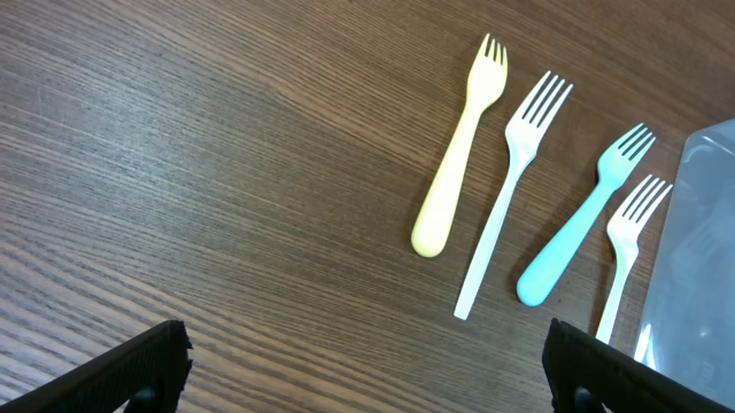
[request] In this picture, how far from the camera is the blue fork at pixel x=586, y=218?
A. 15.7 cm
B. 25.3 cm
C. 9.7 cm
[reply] B. 25.3 cm
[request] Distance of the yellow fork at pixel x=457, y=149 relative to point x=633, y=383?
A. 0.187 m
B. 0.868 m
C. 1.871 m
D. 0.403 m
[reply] A. 0.187 m
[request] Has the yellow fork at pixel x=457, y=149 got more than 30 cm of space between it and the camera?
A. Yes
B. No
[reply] B. No
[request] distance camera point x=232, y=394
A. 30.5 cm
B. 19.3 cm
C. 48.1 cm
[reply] B. 19.3 cm
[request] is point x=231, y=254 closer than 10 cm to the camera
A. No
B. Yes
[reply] A. No
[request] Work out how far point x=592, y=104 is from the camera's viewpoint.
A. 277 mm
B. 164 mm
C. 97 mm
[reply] A. 277 mm
